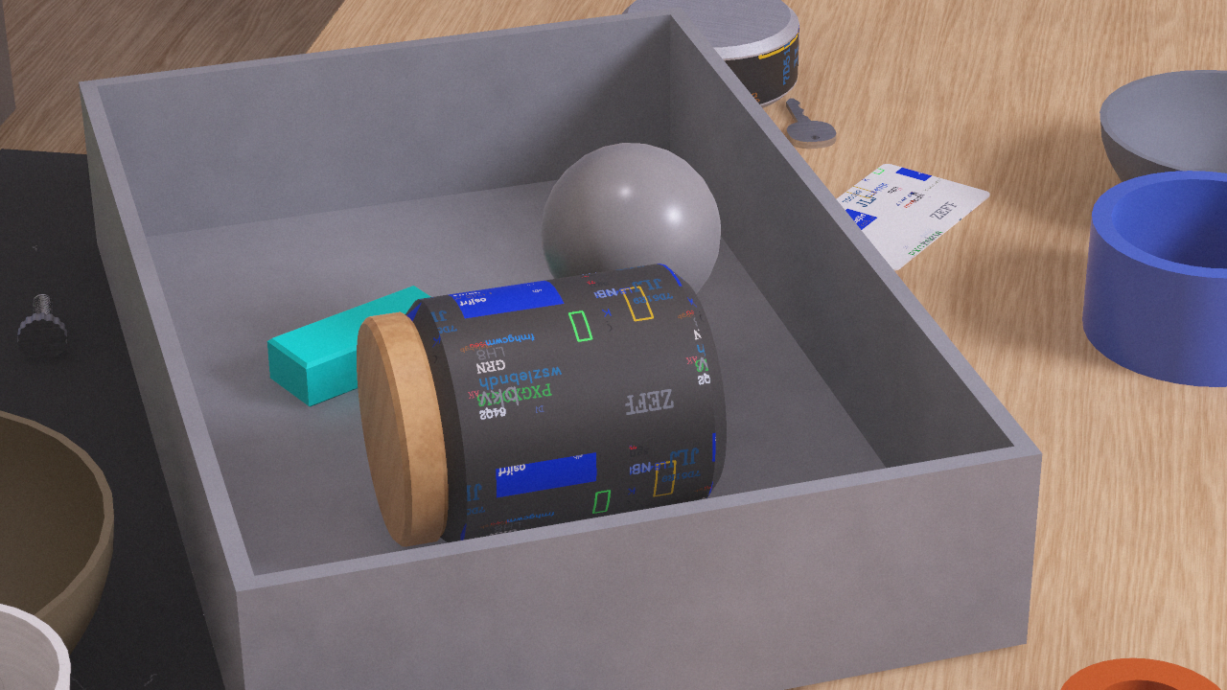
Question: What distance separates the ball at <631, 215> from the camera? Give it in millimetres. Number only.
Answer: 991

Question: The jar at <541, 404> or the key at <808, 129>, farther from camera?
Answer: key

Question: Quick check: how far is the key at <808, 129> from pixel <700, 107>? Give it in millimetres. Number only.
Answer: 106

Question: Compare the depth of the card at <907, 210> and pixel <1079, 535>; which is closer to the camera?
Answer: pixel <1079, 535>

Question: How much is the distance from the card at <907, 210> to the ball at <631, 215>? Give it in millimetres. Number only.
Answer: 237

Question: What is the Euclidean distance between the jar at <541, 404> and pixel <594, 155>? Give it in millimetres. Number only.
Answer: 131

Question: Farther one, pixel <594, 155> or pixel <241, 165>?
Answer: pixel <241, 165>

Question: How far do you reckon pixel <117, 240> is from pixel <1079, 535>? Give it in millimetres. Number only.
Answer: 381

